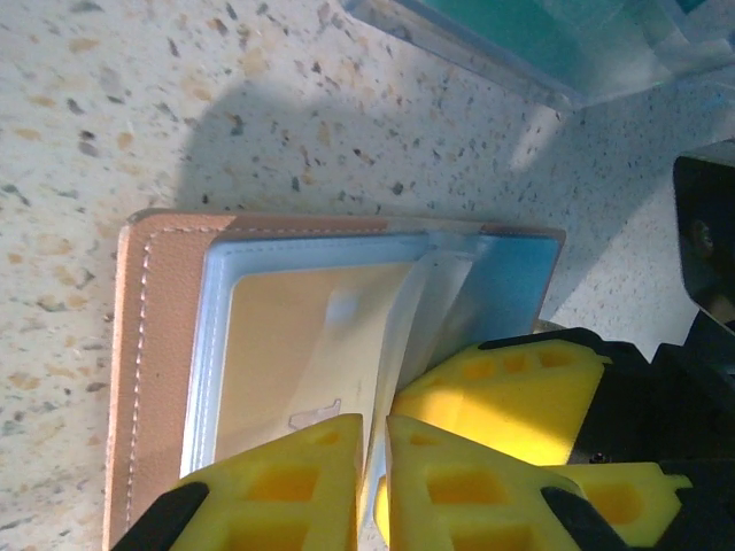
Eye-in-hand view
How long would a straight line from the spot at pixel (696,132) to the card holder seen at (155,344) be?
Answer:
Roughly 12.7 inches.
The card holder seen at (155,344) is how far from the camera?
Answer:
Roughly 3.2 inches.
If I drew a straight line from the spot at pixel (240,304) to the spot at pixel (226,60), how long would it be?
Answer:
Roughly 1.8 inches.
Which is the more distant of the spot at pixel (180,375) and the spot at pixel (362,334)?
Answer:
The spot at pixel (362,334).
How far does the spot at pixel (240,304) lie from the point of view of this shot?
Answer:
Roughly 3.5 inches.
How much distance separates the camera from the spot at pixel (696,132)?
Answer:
Roughly 10.7 inches.
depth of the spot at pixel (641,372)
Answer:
Roughly 5.0 inches.
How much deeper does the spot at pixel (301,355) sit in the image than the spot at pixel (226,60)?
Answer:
Roughly 1.1 inches.
